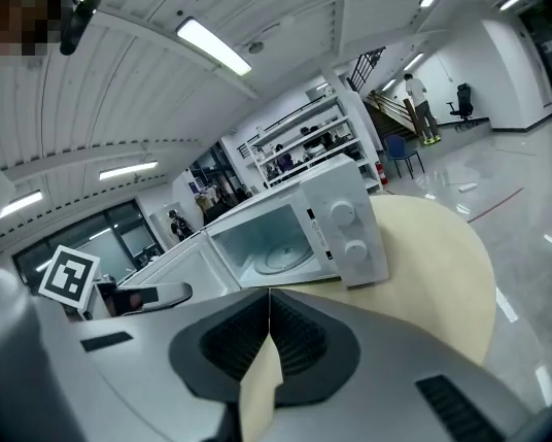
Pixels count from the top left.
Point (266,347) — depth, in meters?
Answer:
0.275 metres
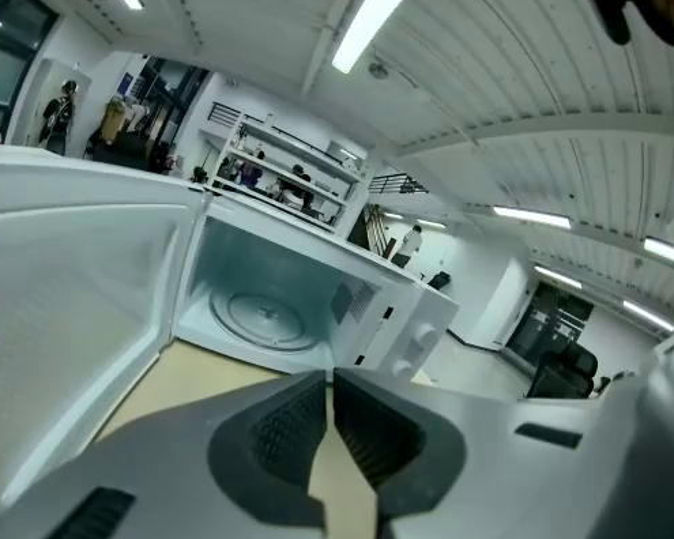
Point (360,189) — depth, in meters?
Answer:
3.243 metres
